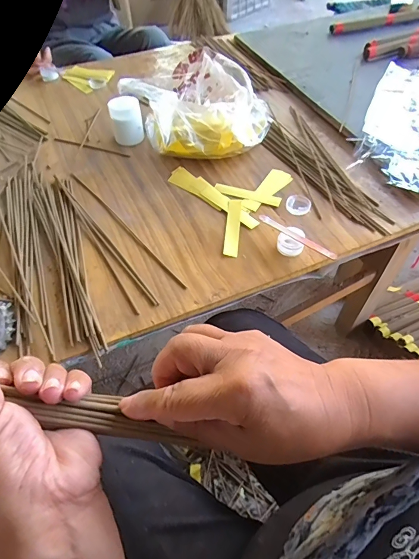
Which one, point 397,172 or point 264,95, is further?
point 264,95

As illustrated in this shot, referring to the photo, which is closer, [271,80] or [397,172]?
[397,172]

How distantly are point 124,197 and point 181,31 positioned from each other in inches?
73.25

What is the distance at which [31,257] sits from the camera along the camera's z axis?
48.9 cm

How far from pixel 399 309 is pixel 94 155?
2.523 ft

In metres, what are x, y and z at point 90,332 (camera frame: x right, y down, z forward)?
(-0.140, 0.062, 0.417)

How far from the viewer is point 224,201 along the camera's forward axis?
1.833 ft

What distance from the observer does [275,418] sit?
185 millimetres

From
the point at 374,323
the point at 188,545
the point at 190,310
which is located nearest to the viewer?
the point at 188,545

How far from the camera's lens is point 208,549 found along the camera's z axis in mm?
324

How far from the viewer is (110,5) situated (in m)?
1.12

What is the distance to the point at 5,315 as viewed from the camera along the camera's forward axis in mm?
432

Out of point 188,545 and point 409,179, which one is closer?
point 188,545

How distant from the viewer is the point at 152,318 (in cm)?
43.9

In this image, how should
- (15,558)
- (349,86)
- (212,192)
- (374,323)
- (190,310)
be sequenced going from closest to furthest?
(15,558)
(190,310)
(212,192)
(349,86)
(374,323)

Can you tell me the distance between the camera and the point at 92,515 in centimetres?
19.2

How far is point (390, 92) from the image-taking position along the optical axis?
685mm

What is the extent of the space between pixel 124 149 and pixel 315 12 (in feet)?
7.57

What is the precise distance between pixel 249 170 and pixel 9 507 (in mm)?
556

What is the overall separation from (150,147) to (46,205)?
0.22m

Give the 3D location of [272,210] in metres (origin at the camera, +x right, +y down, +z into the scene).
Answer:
(0.097, -0.107, 0.548)

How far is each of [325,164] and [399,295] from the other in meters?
0.49

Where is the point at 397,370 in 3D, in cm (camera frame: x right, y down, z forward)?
(12.2, 5.9, 23.0)
